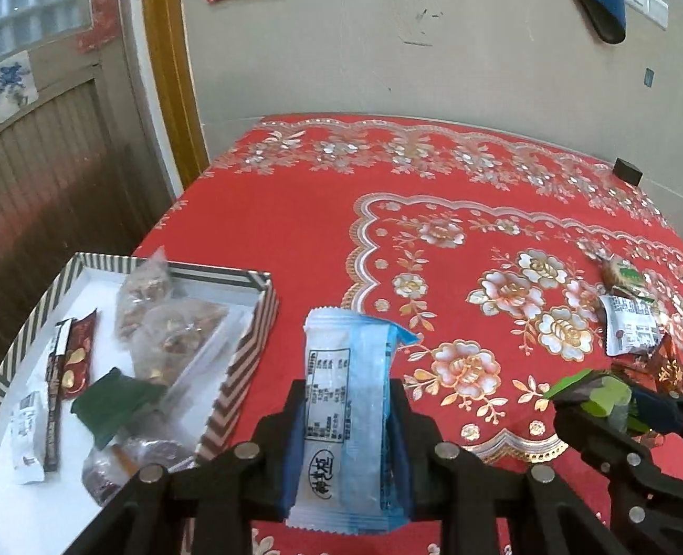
Which is farther away in this picture, pixel (x=356, y=38) or pixel (x=231, y=204)?

Pixel (x=356, y=38).

So how far away from us is pixel (x=113, y=513) in this picture?

~45 millimetres.

Roughly how far is pixel (x=111, y=458) from pixel (x=476, y=184) in the actual scene?

~451 millimetres.

Could you check if pixel (x=303, y=194) is closer to the camera than 600 millimetres? Return a boolean.

True

